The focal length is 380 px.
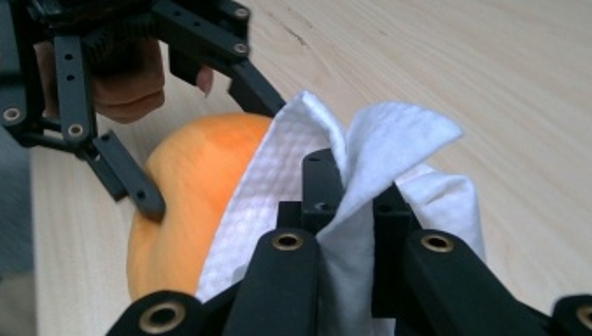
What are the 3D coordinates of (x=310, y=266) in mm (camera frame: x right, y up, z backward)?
(2, -16, -62)

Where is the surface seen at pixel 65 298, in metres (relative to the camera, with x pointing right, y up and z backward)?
(-0.130, -0.074, -0.219)

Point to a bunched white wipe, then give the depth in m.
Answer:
(351, 196), 0.076 m

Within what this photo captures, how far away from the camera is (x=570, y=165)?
0.259 m

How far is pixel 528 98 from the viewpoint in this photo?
1.014ft

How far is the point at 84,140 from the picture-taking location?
143 mm

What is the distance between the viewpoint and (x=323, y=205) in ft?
0.257

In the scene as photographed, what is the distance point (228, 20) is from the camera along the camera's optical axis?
0.187 meters

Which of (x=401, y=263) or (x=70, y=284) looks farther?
(x=70, y=284)

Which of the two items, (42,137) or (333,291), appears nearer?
(333,291)

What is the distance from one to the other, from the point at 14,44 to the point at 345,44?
0.972 feet

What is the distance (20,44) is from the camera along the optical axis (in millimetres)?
152

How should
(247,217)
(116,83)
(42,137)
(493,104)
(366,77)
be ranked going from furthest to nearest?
1. (366,77)
2. (493,104)
3. (116,83)
4. (42,137)
5. (247,217)

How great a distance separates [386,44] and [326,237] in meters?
0.347

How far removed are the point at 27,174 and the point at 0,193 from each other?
88mm

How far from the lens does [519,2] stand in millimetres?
421

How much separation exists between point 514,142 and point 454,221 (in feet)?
0.750

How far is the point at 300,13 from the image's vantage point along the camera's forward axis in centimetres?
43.7
